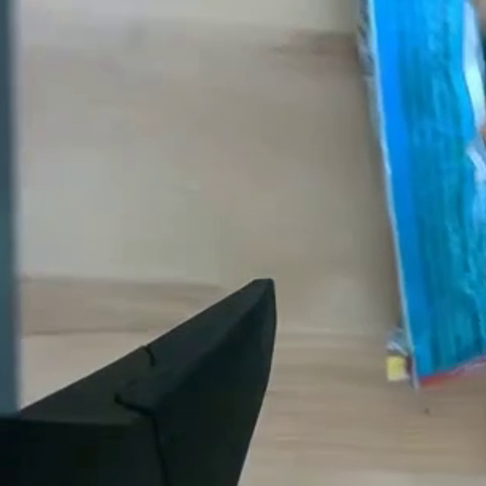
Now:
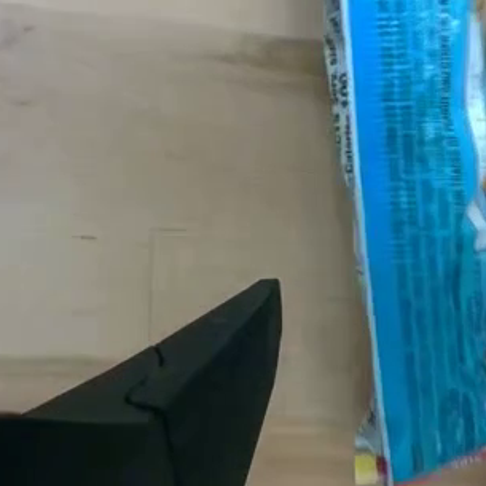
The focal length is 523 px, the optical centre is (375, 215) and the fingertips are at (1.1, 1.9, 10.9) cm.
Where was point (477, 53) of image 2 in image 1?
[472, 32]
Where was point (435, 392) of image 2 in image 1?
[447, 293]
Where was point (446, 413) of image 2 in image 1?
[457, 312]
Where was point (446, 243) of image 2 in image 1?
[451, 173]
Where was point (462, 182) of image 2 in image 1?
[462, 128]
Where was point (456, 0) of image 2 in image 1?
out of view
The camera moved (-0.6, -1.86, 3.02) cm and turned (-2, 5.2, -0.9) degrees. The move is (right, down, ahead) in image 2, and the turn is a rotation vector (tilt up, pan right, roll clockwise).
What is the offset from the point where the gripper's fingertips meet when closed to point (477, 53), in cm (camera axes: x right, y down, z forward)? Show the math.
In image 1: (472, 32)
Lens distortion: small
Corrected for the turn = (472, 32) rotated by (2, -5.2, 0.9) degrees = (427, 15)
Disparity in x = 427 - 477 = -50 px
Pixels from centre = 427 - 375 = 52 px
Depth = (focal length × move right - pixels from centre × move ahead) / disparity = (523 × (-0.6) - 52 × 3.02) / (-50) = (-313.8 - 157.04) / (-50) = -470.84 / (-50) = 9.4 cm
Right of the camera = (x - centre x) × depth / focal length = (477 - 375) × 9.4 / 523 = 1.8 cm
Down from the camera = (y - centre y) × depth / focal length = (53 - 215) × 9.4 / 523 = -2.9 cm
Offset = (right, down, depth) - fingertips = (1.8, -2.9, 9.4) - (1.1, 1.9, 10.9) = (0.7, -4.8, -1.5) cm
If I closed now, would that point be between the fingertips? no
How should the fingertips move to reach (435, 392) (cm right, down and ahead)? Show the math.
In image 1: (447, 293)
Lens distortion: small
Corrected for the turn = (447, 293) rotated by (2, -5.2, 0.9) degrees = (398, 275)
Disparity in y = 275 - 392 = -117 px
Pixels from centre = 275 - 215 = 60 px
Depth = (focal length × move down - pixels from centre × move ahead) / disparity = (523 × (-1.86) - 60 × 3.02) / (-117) = (-972.78 - 181.2) / (-117) = -1153.98 / (-117) = 9.9 cm
Right of the camera = (x - centre x) × depth / focal length = (435 - 375) × 9.9 / 523 = 1.1 cm
Down from the camera = (y - centre y) × depth / focal length = (392 - 215) × 9.9 / 523 = 3.4 cm
Offset = (right, down, depth) - fingertips = (1.1, 3.4, 9.9) - (1.1, 1.9, 10.9) = (0.0, 1.5, -1.0) cm
If I closed now, would that point be between the fingertips? maybe
